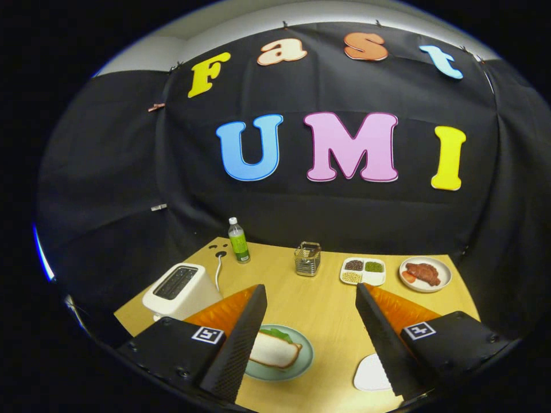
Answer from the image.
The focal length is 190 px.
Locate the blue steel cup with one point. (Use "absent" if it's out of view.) absent
